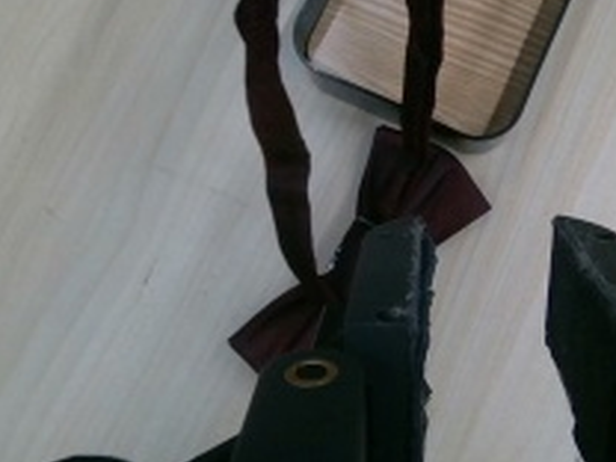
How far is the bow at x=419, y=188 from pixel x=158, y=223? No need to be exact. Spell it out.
Twelve centimetres
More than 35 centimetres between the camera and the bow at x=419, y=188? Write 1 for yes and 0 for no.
0
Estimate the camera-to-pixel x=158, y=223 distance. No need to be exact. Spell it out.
Thirty centimetres
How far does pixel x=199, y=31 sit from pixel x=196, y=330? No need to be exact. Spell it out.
Thirteen centimetres
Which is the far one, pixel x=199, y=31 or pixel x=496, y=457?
Pixel x=199, y=31
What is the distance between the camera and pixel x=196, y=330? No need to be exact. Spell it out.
Twenty-nine centimetres
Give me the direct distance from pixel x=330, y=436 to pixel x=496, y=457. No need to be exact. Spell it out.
Twenty-three centimetres
